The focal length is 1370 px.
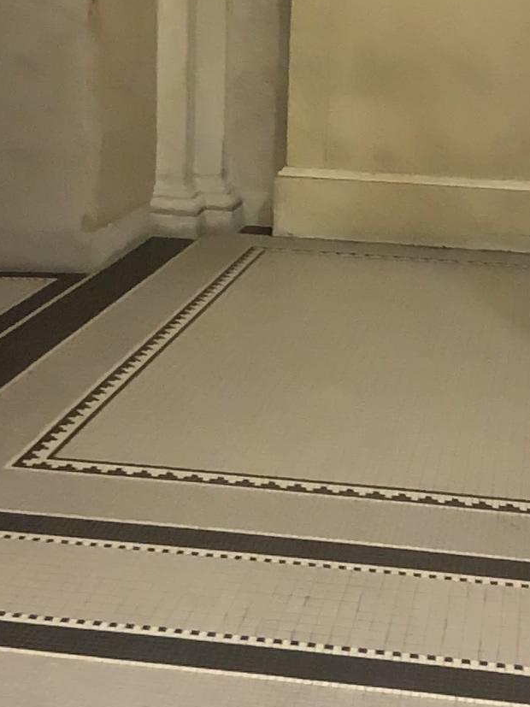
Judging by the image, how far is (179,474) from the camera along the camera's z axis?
4.31m

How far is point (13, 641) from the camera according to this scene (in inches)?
130

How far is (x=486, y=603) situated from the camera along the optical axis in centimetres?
351

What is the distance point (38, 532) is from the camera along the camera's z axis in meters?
3.88

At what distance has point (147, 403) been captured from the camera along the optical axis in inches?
193

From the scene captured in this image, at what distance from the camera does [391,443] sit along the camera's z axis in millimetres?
4606

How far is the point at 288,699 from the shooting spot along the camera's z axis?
307 centimetres
